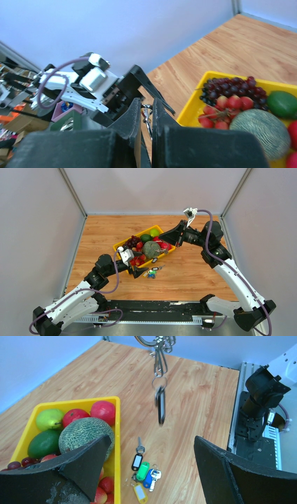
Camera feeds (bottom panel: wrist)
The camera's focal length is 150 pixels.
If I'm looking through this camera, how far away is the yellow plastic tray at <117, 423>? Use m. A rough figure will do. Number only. 0.39
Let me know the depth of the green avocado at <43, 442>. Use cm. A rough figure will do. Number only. 36
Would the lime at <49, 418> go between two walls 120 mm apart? yes
